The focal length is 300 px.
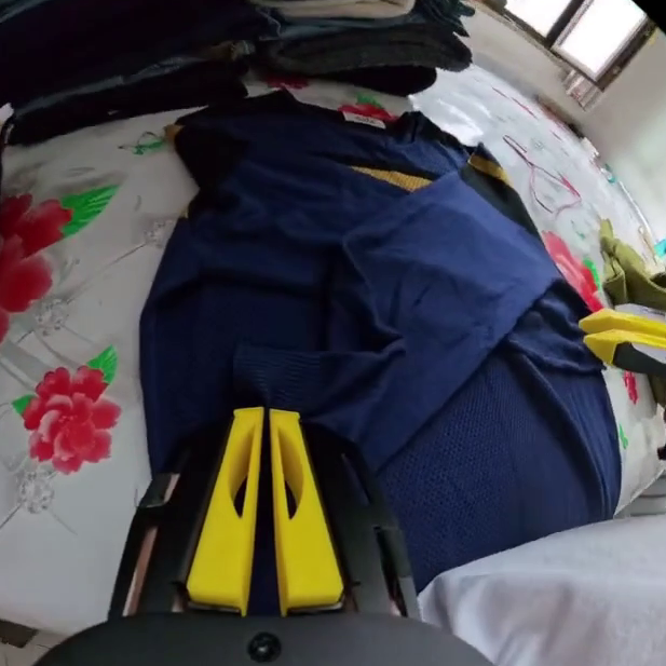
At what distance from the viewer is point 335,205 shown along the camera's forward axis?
0.285 metres

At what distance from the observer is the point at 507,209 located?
0.402m

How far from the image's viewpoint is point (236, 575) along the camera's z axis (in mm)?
49

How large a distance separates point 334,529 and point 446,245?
0.988 feet

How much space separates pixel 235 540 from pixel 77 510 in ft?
0.527

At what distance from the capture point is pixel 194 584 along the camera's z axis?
1.75 inches

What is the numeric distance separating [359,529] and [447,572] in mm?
184

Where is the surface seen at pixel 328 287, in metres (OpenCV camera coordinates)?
(-0.003, -0.036, 0.242)

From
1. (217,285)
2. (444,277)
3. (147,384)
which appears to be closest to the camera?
(147,384)

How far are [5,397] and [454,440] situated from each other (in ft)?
1.166

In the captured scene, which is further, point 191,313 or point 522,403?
point 522,403

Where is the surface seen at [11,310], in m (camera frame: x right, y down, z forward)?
(-0.260, -0.040, 0.161)

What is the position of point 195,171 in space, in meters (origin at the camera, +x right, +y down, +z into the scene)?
(-0.119, -0.161, 0.255)

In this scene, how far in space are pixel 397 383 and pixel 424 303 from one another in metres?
0.081

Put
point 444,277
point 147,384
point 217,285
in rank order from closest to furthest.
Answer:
point 147,384 → point 217,285 → point 444,277

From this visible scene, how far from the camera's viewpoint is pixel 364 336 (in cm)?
23.1

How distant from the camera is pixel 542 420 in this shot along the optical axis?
270mm

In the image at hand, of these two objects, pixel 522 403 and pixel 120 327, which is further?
pixel 522 403

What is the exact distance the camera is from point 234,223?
0.228 m

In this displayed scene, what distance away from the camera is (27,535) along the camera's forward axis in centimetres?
9.7

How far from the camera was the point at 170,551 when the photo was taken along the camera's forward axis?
0.050 m

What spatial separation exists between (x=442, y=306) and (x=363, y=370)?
0.362 ft
